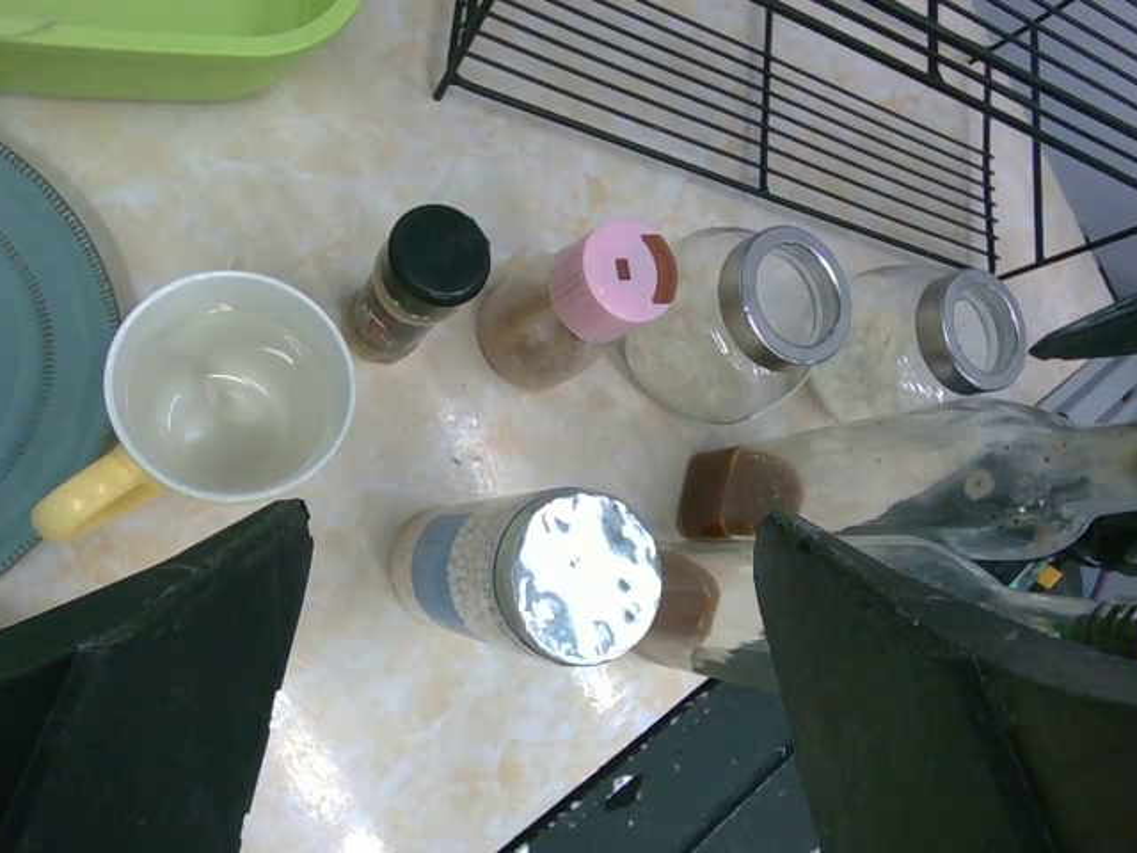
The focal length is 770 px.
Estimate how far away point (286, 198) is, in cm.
38.0
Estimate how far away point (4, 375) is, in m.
0.314
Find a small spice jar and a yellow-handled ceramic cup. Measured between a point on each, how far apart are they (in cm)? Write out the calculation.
Small spice jar: pixel (430, 271), depth ≈ 29.2 cm
Yellow-handled ceramic cup: pixel (226, 368), depth ≈ 34.6 cm
Offset across the image ≈ 10.4 cm
Depth offset = 34.6 − 29.2 = 5.4 cm
Total distance = √(offset across the image² + depth offset²) = √(10.4² + 5.4²) = 11.7 cm
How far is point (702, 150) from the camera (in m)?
0.487
